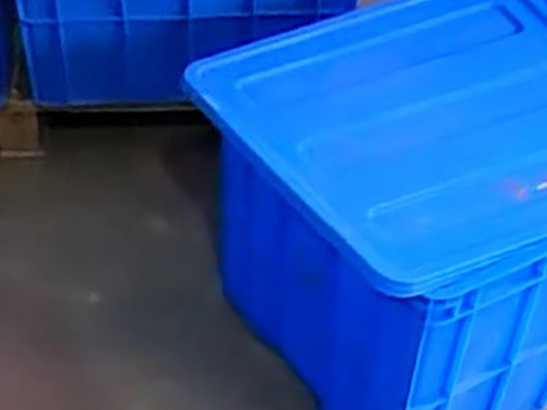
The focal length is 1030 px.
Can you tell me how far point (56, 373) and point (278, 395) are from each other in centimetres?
33.8

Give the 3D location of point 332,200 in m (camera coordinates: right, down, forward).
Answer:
(0.074, -0.005, 1.291)

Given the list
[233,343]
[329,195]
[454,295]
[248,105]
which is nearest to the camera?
[454,295]

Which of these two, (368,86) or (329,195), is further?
(368,86)

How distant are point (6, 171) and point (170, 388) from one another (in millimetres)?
619

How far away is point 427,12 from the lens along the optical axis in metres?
1.531

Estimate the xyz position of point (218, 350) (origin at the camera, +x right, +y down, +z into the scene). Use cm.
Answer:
(-8.5, 22.5, 157.4)

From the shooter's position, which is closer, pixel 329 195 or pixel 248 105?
pixel 329 195

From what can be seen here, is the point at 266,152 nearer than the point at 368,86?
Yes

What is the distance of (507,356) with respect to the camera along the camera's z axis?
51.91 inches

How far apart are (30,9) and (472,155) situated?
2.470 ft

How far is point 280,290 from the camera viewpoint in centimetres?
144.9

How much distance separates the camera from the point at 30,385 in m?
1.519

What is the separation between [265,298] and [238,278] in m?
0.079

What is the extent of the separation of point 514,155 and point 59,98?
797mm

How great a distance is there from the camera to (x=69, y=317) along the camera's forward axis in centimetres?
158.6

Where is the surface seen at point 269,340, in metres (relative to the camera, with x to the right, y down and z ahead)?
(-0.006, 0.204, 1.536)

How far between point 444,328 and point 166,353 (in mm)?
539

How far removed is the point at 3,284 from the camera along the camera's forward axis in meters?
1.605

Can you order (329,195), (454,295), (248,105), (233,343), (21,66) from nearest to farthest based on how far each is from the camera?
(454,295)
(329,195)
(248,105)
(233,343)
(21,66)

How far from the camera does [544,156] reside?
4.546 ft

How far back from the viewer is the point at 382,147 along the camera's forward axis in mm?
1332

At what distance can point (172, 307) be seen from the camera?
63.13 inches
